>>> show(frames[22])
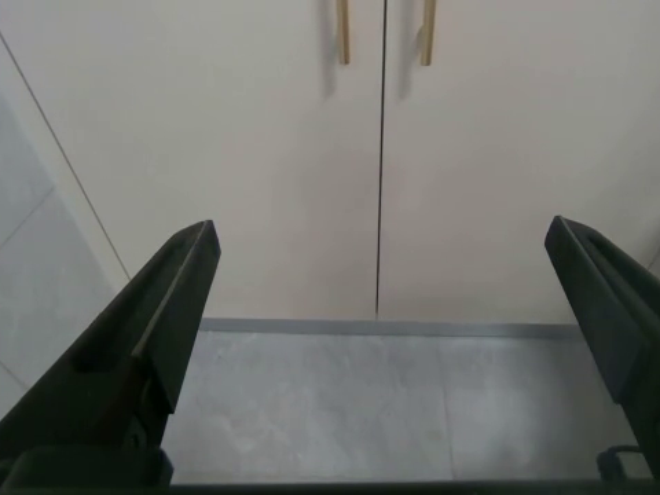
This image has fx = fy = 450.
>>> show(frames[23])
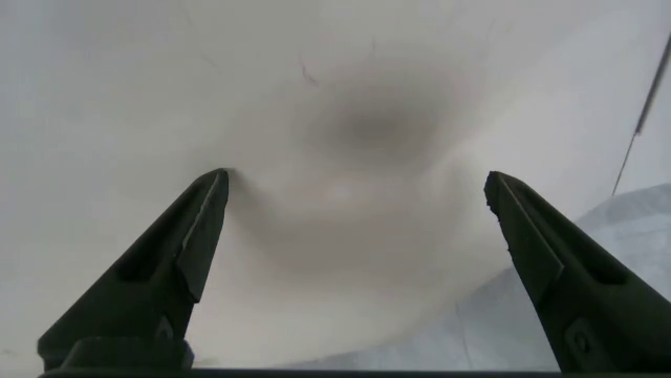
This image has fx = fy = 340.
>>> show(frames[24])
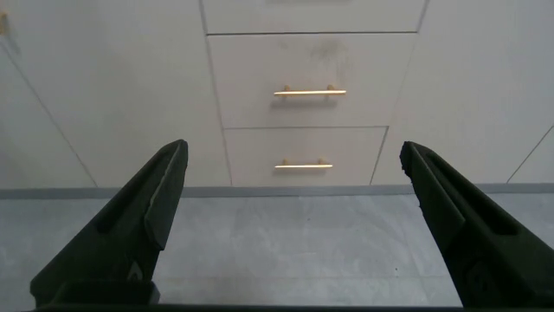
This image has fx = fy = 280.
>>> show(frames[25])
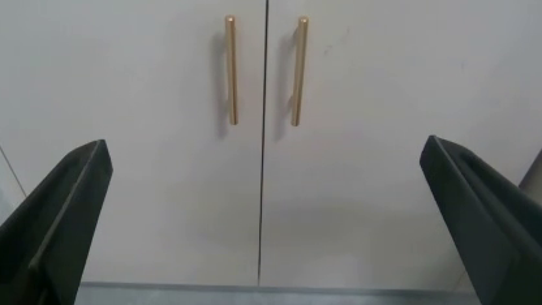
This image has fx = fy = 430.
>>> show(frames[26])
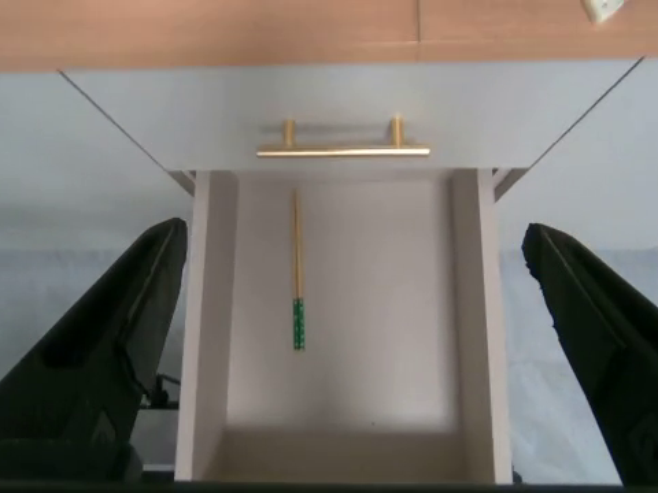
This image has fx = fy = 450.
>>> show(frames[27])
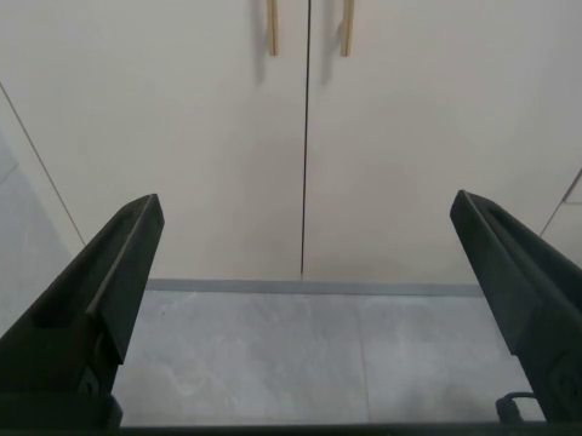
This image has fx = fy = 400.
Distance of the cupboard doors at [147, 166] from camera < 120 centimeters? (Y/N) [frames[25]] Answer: Y
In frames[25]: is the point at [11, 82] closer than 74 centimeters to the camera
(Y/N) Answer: Y
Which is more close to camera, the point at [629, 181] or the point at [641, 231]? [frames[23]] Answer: point at [629, 181]
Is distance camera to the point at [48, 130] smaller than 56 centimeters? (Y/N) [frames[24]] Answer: N
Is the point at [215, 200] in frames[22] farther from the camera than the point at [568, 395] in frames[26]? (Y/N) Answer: N
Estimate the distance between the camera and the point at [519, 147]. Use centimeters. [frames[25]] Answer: 62
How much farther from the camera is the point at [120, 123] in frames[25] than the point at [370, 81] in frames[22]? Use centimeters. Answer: 10
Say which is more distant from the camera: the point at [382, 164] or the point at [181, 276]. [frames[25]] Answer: point at [181, 276]
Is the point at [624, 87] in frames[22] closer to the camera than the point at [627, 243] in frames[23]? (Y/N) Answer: Y
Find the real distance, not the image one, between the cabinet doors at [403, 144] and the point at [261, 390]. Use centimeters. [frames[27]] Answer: 50
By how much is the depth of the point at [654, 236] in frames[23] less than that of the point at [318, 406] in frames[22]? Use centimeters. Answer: 25
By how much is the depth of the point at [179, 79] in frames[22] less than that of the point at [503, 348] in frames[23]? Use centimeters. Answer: 11
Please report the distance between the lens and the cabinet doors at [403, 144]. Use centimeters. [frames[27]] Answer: 55
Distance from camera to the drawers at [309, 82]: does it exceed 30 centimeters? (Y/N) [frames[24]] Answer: Y
